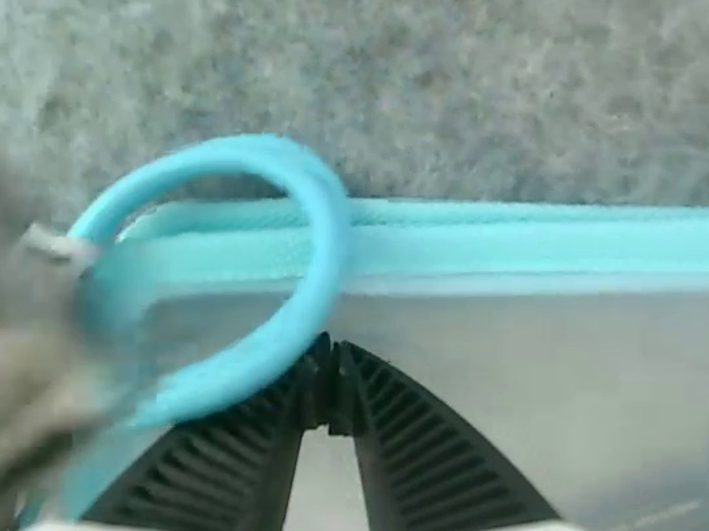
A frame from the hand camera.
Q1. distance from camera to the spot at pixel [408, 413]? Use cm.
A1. 10.3 cm

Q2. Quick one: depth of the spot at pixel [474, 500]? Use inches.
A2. 3.4 in

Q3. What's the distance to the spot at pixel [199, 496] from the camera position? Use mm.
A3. 85 mm

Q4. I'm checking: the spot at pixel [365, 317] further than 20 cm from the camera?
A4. no

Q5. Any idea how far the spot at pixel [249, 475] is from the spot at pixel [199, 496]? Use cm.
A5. 0.8 cm

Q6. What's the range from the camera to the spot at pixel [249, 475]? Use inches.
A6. 3.5 in

